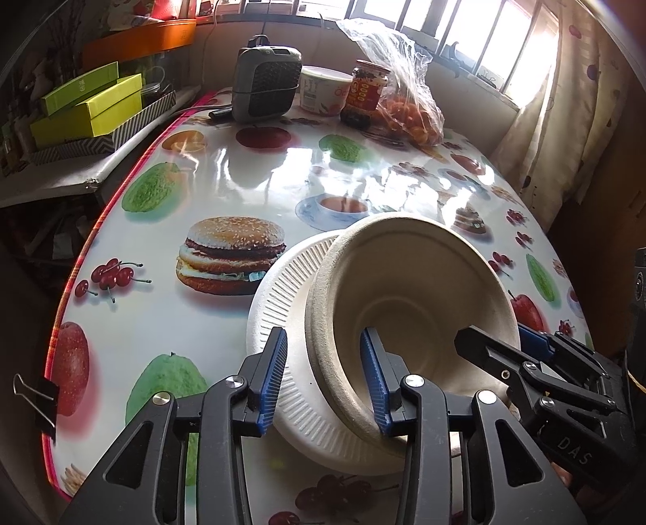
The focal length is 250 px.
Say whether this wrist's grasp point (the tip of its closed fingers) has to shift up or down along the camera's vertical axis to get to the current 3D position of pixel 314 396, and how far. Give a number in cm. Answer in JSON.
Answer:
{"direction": "down", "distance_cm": 3.3}

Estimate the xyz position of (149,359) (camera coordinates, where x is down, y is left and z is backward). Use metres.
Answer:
(0.061, 0.120, -0.135)

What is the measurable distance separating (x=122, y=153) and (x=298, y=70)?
319 millimetres

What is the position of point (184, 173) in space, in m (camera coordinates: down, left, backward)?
(-0.116, 0.161, -0.245)

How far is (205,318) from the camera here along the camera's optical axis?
16.3 cm

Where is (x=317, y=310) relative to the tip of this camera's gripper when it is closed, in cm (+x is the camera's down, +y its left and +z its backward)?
(-2.0, 0.1, 3.6)

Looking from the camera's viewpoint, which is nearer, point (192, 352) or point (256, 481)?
point (256, 481)

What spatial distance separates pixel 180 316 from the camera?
0.159m

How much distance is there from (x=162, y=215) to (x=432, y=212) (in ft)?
1.034

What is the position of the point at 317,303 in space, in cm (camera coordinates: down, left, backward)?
(1.2, 0.1, -9.6)

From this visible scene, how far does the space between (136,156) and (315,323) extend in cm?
47.1

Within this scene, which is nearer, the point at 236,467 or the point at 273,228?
the point at 236,467

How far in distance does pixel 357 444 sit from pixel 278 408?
47mm

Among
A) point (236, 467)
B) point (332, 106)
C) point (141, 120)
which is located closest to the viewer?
point (236, 467)

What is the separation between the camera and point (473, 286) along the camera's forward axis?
0.466 ft

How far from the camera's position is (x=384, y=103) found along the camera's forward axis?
0.419 metres

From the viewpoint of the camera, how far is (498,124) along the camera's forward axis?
587mm

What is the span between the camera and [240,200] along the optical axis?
0.235 meters

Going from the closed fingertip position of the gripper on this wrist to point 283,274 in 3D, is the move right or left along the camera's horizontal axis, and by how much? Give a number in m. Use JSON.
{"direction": "left", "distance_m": 0.025}

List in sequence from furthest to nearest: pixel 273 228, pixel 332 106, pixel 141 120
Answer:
pixel 332 106
pixel 141 120
pixel 273 228

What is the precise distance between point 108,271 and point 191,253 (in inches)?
3.38

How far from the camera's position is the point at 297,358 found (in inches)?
5.43

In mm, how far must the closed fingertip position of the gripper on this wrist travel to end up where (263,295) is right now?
47

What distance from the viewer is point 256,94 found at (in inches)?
11.59

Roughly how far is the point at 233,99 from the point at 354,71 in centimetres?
21.8

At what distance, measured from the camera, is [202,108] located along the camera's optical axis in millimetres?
356

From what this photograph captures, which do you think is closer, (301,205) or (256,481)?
(256,481)
